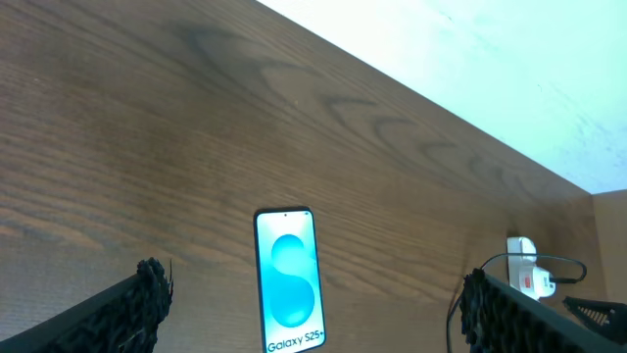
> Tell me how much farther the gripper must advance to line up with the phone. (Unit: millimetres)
approximately 208mm
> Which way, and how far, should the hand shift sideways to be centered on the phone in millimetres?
left 31mm
